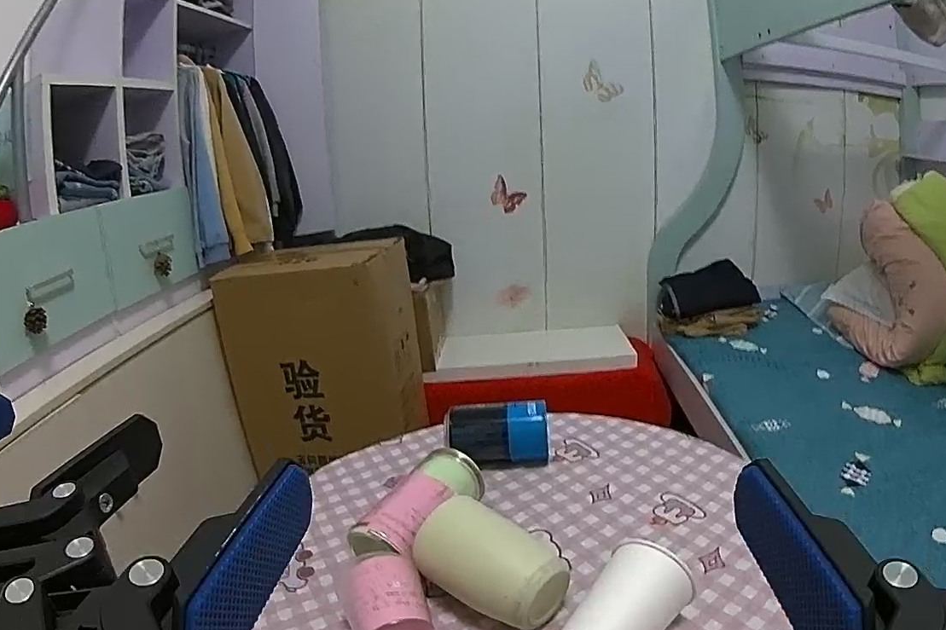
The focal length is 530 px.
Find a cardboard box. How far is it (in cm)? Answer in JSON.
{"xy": [432, 294], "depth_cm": 169.3}
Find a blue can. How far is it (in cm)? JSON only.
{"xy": [499, 436], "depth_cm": 55.0}
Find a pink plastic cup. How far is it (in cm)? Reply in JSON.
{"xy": [380, 590], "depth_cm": 32.7}
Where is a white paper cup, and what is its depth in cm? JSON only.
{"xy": [646, 586], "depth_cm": 31.2}
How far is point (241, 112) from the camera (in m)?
1.351
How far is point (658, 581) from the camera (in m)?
0.314
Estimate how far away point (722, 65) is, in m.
1.598
